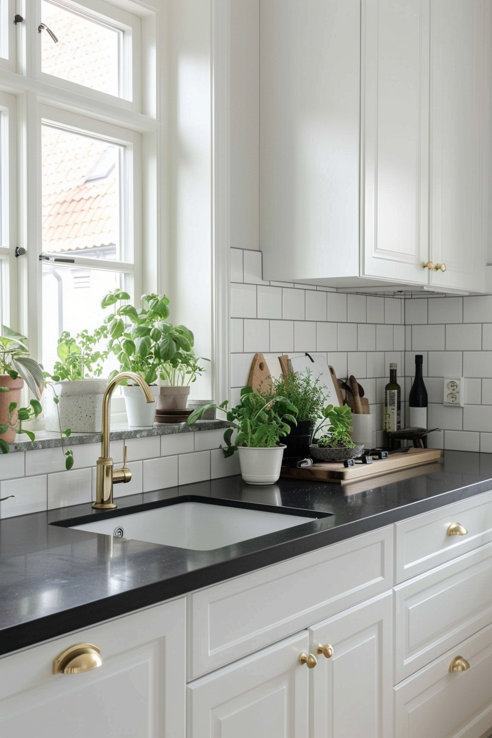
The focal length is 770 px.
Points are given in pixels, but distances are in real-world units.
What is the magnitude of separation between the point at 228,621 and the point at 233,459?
1.02m

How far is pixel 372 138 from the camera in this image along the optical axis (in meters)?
2.38

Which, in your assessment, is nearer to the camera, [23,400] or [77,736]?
[77,736]

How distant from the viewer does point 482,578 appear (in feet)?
7.66

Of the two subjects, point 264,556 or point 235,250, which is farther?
point 235,250

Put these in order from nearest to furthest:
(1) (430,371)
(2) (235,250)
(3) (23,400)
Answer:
(3) (23,400) → (2) (235,250) → (1) (430,371)

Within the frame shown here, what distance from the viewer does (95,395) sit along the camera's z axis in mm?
1950

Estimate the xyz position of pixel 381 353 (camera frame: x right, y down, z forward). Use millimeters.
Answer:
(559, -62, 3160)

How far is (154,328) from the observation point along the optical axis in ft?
7.14

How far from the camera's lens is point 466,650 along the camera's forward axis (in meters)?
2.26

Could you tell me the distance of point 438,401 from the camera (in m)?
3.18

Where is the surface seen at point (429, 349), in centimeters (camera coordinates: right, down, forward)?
(77, -8, 322)

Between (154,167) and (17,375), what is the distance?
949mm

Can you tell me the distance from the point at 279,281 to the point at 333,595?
122 cm

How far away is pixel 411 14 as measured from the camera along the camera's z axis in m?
2.55

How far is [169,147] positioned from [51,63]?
45 cm

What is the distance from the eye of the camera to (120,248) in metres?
2.39

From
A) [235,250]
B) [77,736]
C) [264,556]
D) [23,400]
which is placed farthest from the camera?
[235,250]

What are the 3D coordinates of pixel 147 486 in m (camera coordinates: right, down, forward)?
(-0.27, 0.32, 2.11)

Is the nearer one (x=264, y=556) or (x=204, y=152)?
(x=264, y=556)

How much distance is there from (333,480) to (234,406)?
403mm

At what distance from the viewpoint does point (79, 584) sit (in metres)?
1.21

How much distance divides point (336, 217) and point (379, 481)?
2.70ft
